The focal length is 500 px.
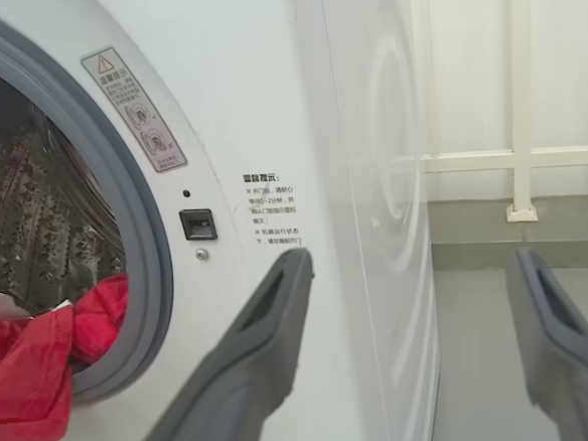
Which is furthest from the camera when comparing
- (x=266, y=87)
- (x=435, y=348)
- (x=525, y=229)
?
(x=525, y=229)

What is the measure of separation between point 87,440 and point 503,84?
3.671ft

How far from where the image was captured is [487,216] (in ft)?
4.031

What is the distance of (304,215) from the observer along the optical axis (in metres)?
0.301

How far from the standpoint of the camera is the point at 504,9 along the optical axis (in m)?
1.109

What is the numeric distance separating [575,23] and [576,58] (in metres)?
0.081

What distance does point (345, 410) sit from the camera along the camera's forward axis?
352mm

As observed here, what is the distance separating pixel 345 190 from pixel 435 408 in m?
0.568

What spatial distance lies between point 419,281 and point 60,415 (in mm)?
408

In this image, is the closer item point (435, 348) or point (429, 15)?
point (435, 348)

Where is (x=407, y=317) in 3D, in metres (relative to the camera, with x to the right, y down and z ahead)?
(0.125, 0.109, 0.542)

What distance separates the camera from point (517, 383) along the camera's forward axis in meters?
0.771

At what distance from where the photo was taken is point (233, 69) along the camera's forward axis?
0.279m

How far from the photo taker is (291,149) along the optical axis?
11.27 inches

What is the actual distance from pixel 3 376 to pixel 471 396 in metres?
0.646

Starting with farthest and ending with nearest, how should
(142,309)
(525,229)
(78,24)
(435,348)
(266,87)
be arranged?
(525,229)
(435,348)
(142,309)
(78,24)
(266,87)

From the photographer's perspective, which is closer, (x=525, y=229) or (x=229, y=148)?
(x=229, y=148)

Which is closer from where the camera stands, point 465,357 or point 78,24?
point 78,24

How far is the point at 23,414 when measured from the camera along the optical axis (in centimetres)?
38.5

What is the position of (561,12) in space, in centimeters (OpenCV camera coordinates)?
(62.5, -49.7, 106.9)

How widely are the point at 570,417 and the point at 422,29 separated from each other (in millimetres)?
1209

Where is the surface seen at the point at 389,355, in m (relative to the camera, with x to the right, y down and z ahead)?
(0.085, 0.122, 0.437)

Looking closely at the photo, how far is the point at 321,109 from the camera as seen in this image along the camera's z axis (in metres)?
0.291
